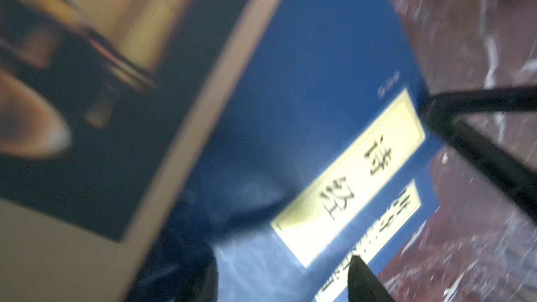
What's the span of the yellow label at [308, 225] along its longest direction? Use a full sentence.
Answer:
Physically, the yellow label at [308, 225] is about 91 mm in length.
